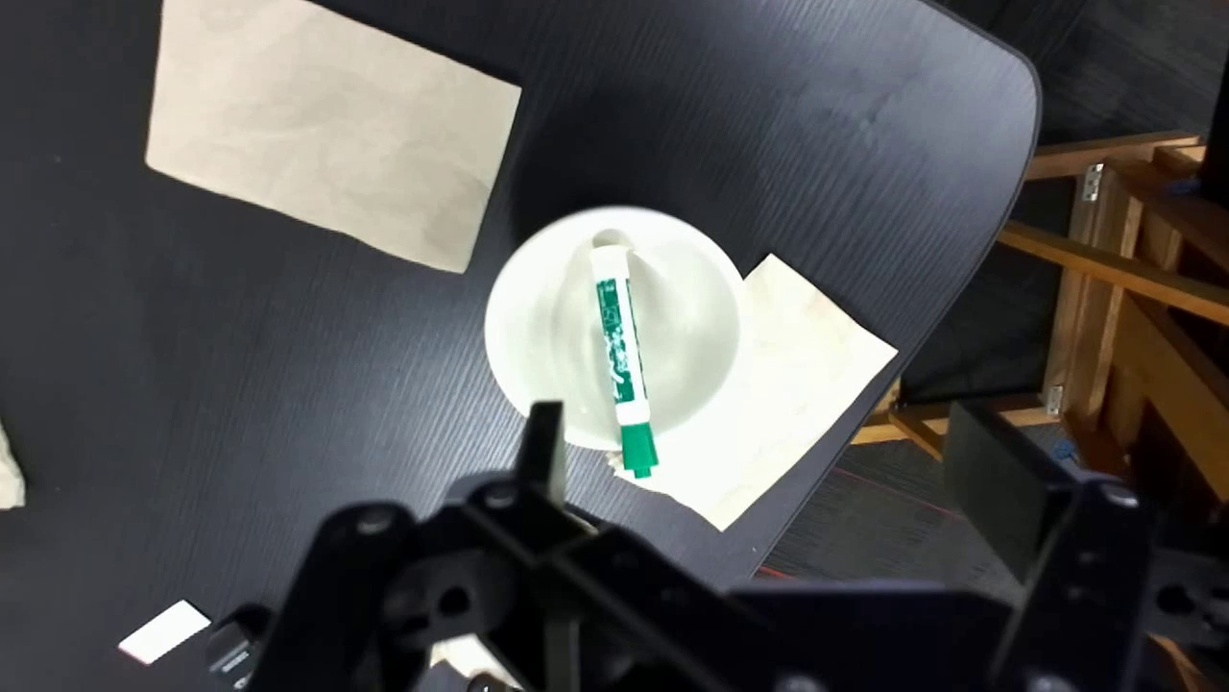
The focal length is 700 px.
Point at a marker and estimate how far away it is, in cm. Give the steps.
Position in the image: (623, 351)
Edge pixels: (608, 246), (641, 478)
Span in the image = √((641 − 608)² + (478 − 246)²) = 234 px
Physical span ≈ 12.6 cm
Distance = focal length × physical span ÷ span in the image = 700 × 12.6 ÷ 234 = 37.7 cm
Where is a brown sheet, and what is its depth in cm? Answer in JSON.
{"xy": [817, 364], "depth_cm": 42.1}
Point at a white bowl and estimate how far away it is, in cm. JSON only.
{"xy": [686, 333], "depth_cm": 39.0}
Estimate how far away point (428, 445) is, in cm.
43.7
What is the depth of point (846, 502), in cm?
166.4
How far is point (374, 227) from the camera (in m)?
0.37
